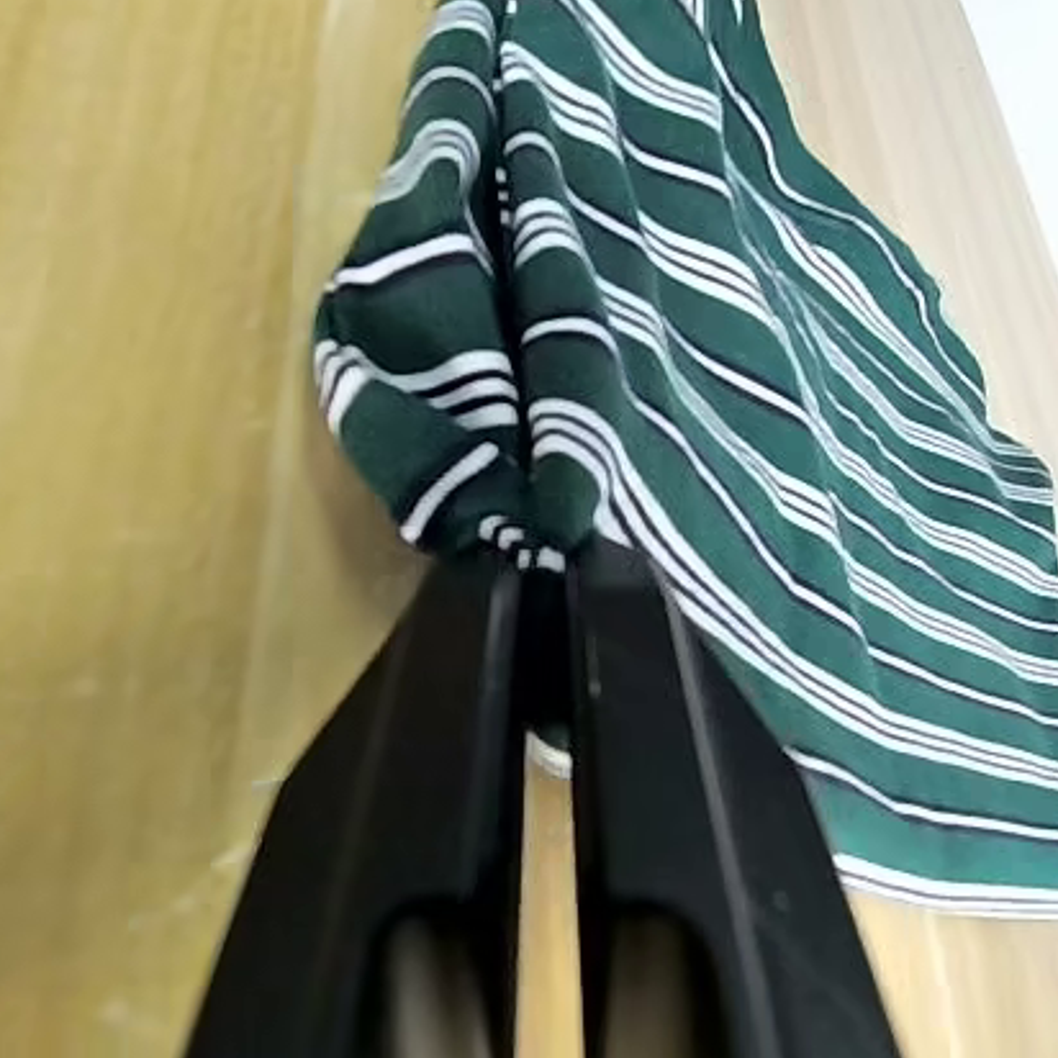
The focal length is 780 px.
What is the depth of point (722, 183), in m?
0.199
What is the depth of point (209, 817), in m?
0.100
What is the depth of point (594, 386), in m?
0.107
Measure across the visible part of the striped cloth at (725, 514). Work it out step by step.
Actual size ≈ 24.3 cm
Opposite edges: (441, 3), (944, 908)
Size in pixels = √((944 − 441)² + (908 − 3)²) = 1035 px
